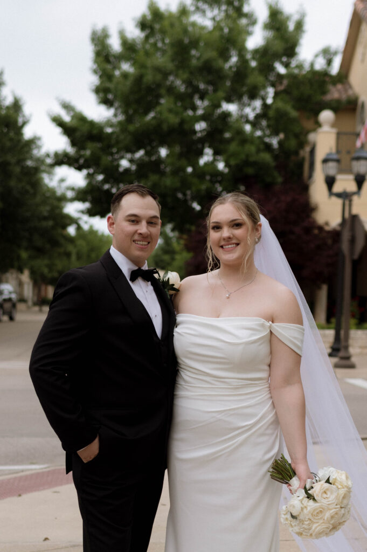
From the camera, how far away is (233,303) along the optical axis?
3004mm

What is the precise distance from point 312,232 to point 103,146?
8063 millimetres

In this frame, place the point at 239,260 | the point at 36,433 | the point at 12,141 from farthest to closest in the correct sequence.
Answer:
1. the point at 12,141
2. the point at 36,433
3. the point at 239,260

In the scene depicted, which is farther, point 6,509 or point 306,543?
point 6,509

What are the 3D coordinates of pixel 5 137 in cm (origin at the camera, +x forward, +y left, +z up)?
(2302, 707, 548)

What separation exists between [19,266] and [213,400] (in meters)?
36.3

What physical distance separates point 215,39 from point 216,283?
18.0m

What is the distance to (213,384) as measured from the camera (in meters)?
2.90

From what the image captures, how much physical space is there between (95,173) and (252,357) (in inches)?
755

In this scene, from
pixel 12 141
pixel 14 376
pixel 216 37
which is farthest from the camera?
pixel 12 141

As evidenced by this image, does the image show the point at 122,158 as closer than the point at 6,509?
No

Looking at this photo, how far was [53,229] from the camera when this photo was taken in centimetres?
2877

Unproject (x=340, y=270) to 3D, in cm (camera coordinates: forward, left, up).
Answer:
(1461, -396, 14)

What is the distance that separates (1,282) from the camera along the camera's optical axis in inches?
1873

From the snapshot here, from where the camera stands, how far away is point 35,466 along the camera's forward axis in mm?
5809

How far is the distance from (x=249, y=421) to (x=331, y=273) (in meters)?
15.8

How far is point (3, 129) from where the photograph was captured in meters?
23.6

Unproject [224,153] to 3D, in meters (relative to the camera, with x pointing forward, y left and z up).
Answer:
(19.55, -1.38, 4.13)

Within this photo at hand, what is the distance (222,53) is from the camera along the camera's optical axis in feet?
66.4

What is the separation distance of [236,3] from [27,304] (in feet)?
120

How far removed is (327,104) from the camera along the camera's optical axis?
22.0m

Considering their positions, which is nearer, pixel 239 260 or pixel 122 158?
pixel 239 260

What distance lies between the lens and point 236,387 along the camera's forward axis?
2.89m
